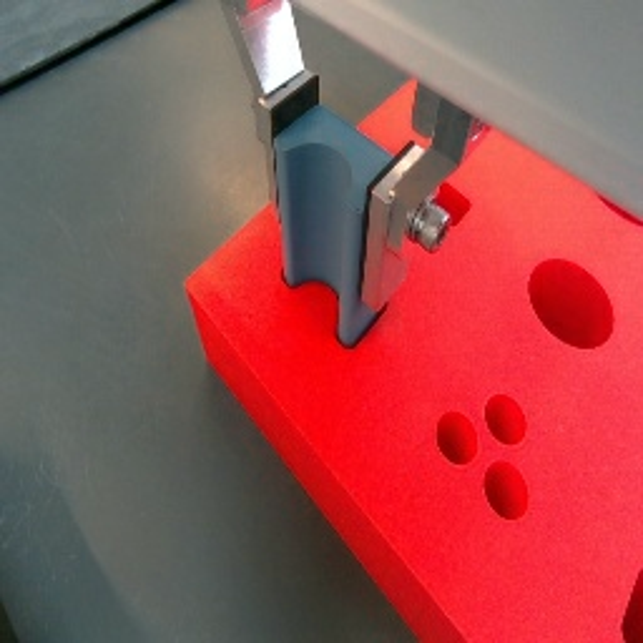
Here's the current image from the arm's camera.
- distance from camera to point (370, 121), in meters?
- 0.210 m
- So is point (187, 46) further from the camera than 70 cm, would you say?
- No
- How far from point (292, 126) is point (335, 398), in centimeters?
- 7.3 cm
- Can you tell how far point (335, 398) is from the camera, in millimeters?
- 141 mm
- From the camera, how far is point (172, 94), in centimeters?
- 29.4 cm
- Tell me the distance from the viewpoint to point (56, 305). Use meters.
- 0.211 m
